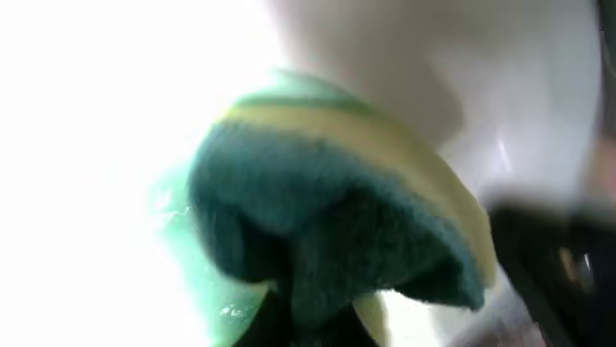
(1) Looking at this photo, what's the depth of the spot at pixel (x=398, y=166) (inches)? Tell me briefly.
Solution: From the lens, the spot at pixel (x=398, y=166) is about 3.2 inches away.
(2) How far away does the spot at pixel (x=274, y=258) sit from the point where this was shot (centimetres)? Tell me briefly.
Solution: The distance from the camera to the spot at pixel (x=274, y=258) is 8.0 centimetres.
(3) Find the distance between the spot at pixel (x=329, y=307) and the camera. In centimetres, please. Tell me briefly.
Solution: The spot at pixel (x=329, y=307) lies at roughly 6.8 centimetres from the camera.
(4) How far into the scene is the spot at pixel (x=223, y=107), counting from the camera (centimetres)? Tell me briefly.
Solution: The camera is separated from the spot at pixel (x=223, y=107) by 6.5 centimetres.
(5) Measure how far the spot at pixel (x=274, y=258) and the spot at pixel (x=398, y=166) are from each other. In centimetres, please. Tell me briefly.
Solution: The spot at pixel (x=274, y=258) and the spot at pixel (x=398, y=166) are 4.0 centimetres apart.
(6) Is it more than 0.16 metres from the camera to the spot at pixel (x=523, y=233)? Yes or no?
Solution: no
